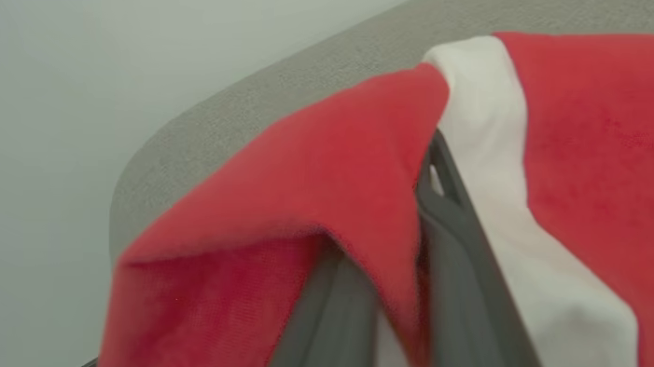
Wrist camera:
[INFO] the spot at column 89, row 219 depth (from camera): 51.6 cm.
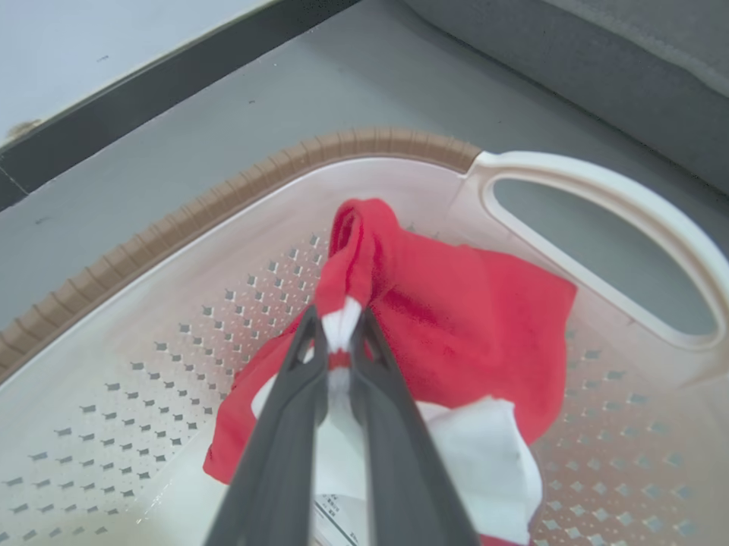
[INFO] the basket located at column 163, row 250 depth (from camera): 13.8 cm.
